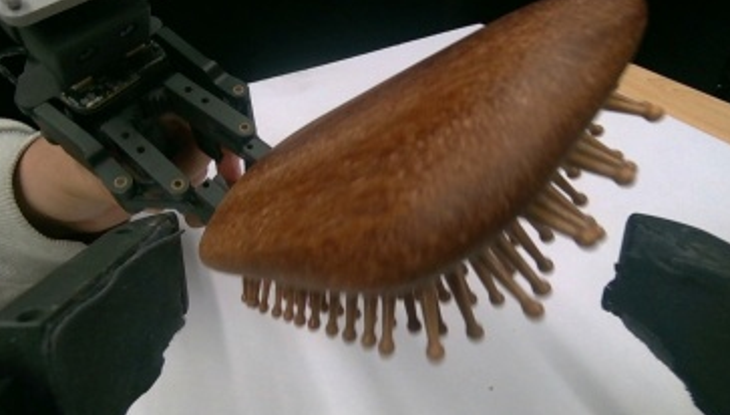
Query: the point at (722, 51) further from lens than the point at (43, 3)
Reply YES or NO.
Result: YES
Query: please estimate depth for the point at (312, 113)
No need to be exact. Tell me briefly.
Result: 44 cm, roughly.
Query: How much distance lies between the point at (43, 3) and the point at (348, 17), point to point? No need to be exact. Tell me briefly.
Result: Looks like 101 cm.
Query: depth of the point at (348, 17) relative to the point at (660, 162), how much more
No need to be exact. Tell me briefly.
Result: 72 cm, approximately.
